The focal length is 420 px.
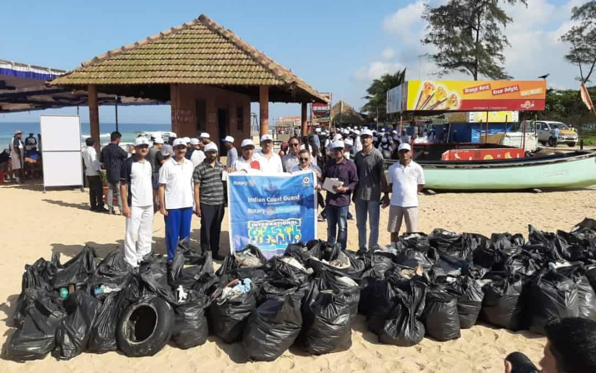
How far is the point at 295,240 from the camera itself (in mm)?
5949

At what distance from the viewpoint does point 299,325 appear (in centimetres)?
360

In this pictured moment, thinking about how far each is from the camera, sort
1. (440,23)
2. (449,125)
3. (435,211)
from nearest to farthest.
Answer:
(435,211)
(449,125)
(440,23)

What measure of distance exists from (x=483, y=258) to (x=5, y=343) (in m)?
5.06

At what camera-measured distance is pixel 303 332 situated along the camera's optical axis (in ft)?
12.1

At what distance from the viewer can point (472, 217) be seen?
358 inches

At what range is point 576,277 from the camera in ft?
14.1

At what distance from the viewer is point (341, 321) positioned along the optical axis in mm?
3617

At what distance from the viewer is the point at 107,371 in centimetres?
339

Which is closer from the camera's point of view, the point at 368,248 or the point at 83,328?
the point at 83,328

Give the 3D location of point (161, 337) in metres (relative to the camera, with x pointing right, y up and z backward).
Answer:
(-1.15, -1.28, -3.60)

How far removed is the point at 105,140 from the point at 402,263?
4954 centimetres

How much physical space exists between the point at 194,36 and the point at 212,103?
7.57 ft

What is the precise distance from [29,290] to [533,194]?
12139mm

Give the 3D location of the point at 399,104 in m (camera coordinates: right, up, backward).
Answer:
(3.53, 2.85, -14.83)

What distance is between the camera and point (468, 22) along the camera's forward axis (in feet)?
114

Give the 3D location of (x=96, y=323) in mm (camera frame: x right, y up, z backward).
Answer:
(-1735, -1180, -3664)

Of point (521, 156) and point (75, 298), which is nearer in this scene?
point (75, 298)

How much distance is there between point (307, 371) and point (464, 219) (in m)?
6.56

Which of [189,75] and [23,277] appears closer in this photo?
[23,277]

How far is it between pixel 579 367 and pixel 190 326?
3.13 m

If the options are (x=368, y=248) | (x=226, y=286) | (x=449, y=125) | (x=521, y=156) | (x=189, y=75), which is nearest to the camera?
(x=226, y=286)

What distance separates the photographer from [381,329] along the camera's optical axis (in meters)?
3.91
